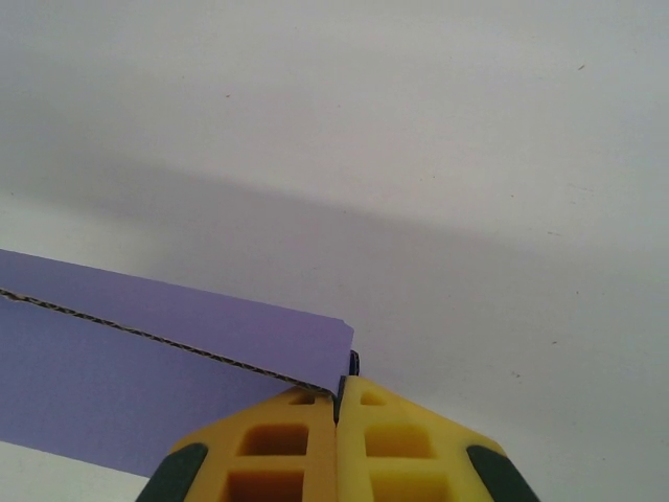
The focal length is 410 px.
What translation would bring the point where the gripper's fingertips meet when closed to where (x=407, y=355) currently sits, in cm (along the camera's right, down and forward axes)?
(3.5, 1.9, 11.7)

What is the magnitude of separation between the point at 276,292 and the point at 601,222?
186 millimetres

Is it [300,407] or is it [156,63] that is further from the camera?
[156,63]

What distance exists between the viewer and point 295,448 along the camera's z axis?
0.241 feet

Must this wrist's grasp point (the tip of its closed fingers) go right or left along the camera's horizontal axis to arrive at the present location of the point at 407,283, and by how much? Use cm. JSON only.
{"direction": "right", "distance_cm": 3.7}

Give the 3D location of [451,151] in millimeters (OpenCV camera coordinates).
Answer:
(69, -60, 248)

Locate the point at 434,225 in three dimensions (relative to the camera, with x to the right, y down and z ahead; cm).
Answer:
(5.6, -1.4, 23.3)

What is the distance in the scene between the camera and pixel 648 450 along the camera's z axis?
0.188 meters

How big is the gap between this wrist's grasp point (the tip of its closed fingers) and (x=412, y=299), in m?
0.133

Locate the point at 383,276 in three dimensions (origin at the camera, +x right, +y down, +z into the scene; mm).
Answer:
(25, 15, 226)

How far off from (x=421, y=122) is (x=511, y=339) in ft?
0.458

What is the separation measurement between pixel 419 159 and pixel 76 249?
216 millimetres

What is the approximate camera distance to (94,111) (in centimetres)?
28.1

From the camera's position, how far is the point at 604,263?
0.218m

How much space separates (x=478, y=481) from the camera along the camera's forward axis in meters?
0.055

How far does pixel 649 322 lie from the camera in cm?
20.6

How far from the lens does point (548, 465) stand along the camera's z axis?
18.9cm

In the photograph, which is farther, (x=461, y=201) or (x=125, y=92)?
(x=125, y=92)

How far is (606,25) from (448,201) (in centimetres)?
17.0

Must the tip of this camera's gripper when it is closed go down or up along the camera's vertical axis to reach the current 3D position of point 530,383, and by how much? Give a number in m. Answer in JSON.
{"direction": "down", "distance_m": 0.030}

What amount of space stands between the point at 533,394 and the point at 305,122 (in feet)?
0.666

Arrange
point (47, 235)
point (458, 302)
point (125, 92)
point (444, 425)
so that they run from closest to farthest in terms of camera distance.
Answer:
1. point (444, 425)
2. point (458, 302)
3. point (47, 235)
4. point (125, 92)

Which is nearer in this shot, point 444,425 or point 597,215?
point 444,425

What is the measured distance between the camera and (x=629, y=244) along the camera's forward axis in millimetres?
221

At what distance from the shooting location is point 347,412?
75 millimetres

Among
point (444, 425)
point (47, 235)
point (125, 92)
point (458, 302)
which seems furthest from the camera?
point (125, 92)
